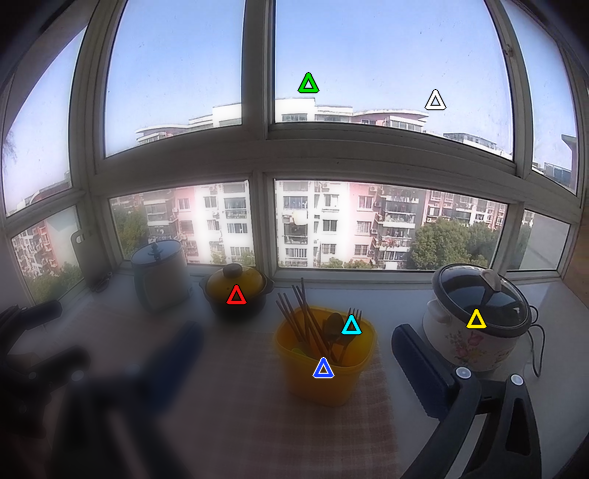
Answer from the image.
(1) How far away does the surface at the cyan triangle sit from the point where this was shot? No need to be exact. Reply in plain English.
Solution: I'd say 351 millimetres.
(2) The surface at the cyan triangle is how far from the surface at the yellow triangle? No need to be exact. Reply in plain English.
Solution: It comes to 236 millimetres.
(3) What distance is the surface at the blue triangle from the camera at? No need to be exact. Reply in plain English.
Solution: 265 millimetres.
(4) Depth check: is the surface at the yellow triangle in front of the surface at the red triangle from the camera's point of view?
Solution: yes
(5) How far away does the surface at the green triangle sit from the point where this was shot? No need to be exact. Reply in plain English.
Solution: 473 millimetres, roughly.
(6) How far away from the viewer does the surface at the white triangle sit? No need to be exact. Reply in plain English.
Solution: Somewhere near 448 millimetres.
